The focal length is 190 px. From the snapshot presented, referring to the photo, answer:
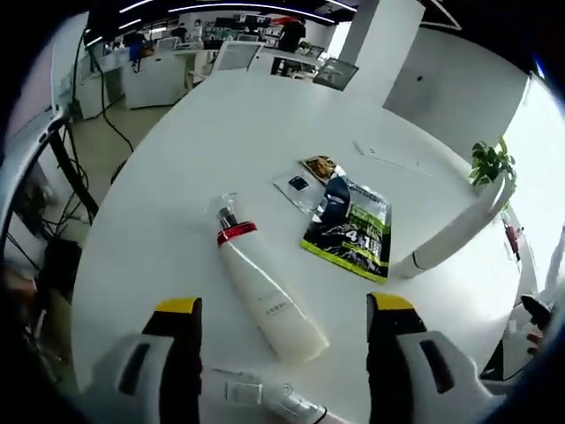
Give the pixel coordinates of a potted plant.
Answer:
(490, 164)

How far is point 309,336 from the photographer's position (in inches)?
4.54

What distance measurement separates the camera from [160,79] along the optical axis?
1.422 metres

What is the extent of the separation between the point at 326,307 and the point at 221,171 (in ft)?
0.705

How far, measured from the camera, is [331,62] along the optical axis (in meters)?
1.536

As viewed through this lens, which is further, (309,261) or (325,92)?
(325,92)

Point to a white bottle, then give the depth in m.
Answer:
(264,296), 0.130 m

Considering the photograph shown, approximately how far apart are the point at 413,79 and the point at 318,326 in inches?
141.64

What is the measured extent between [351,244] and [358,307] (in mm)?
78

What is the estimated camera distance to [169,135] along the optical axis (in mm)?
276

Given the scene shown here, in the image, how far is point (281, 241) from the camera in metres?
0.201

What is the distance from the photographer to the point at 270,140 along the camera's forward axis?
12.46 inches

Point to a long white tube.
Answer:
(455, 234)

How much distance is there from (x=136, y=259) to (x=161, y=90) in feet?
8.370

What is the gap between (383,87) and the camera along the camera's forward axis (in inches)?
79.79

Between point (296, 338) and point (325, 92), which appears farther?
point (325, 92)

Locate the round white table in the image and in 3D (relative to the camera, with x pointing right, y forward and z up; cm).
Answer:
(194, 150), at (-14.7, 26.2, 9.8)

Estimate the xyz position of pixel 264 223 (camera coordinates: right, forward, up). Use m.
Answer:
(-0.025, 0.210, -0.013)

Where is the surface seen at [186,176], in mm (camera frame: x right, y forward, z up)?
(-137, 227, 49)

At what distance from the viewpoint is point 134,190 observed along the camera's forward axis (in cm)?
19.3

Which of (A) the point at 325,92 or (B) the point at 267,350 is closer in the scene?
(B) the point at 267,350

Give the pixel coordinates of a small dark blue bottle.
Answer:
(335, 200)
